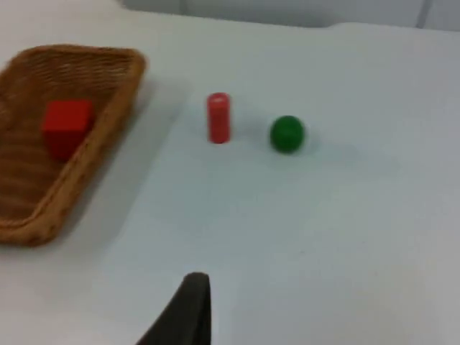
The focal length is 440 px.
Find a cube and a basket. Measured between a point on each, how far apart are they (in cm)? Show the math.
Cube: pixel (67, 121), depth: about 49.6 cm
Basket: pixel (40, 188), depth: about 50.2 cm
Offset across the image: about 8.2 cm
Depth offset = 50.2 - 49.6 = 0.6 cm
Total distance = sqrt(offset across the image^2 + depth offset^2) = sqrt(8.2^2 + 0.6^2) = 8.2 cm
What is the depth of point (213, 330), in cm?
39.3
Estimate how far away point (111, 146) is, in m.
0.55
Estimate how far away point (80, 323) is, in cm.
40.3
